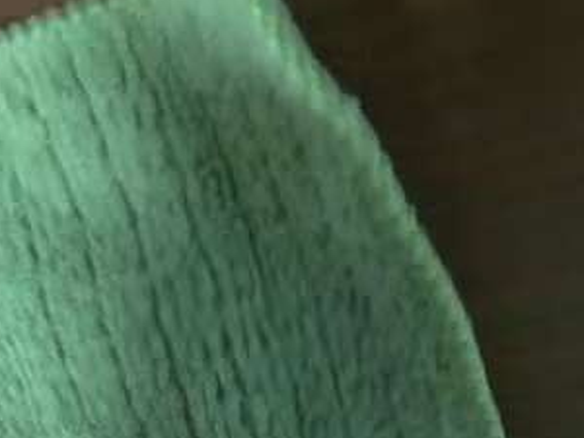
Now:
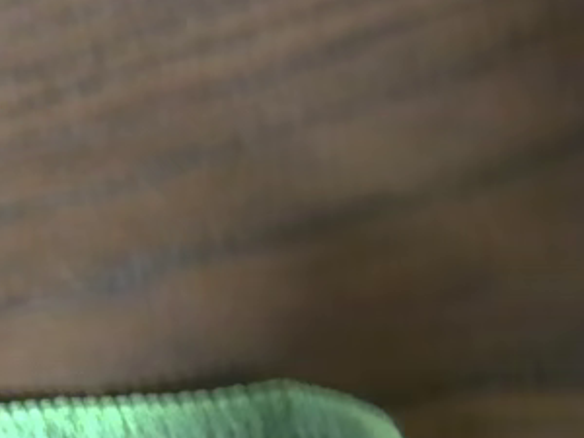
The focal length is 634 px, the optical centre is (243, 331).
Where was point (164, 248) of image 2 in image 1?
out of view
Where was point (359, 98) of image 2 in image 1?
out of view
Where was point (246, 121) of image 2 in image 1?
out of view
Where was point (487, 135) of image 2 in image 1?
out of view
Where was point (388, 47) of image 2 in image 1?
out of view
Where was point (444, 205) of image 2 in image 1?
out of view
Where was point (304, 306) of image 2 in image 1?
out of view
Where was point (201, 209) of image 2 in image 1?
out of view
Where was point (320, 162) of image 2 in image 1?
out of view
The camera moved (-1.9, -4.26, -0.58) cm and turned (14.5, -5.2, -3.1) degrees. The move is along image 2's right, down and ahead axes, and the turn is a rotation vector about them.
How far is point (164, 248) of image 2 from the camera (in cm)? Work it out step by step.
In image 1: out of view, so can't triangulate
Depth by eye ≈ 10.8 cm
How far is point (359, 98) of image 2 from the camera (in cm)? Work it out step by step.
In image 1: out of view, so can't triangulate
Depth by eye ≈ 10.3 cm
